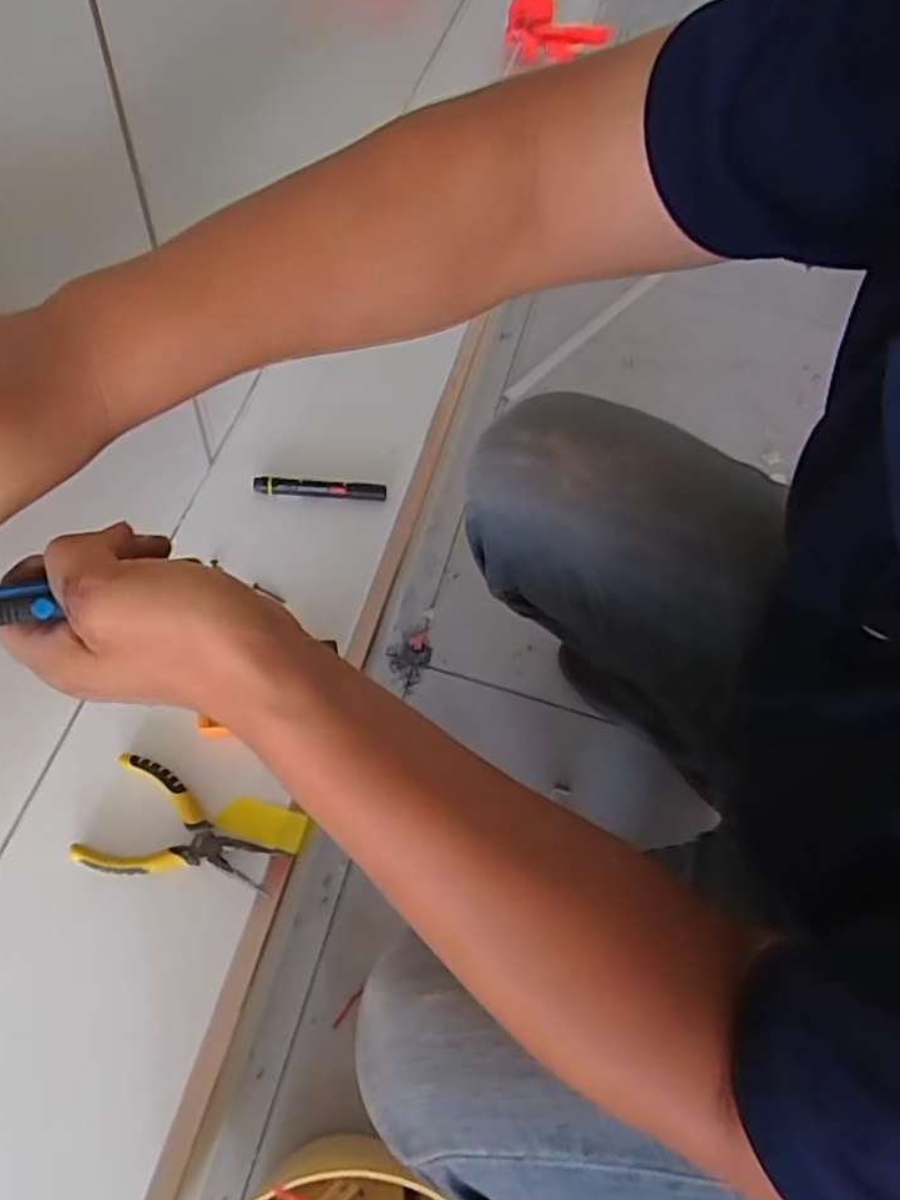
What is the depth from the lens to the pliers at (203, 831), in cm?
56.5
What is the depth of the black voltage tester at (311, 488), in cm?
71.9
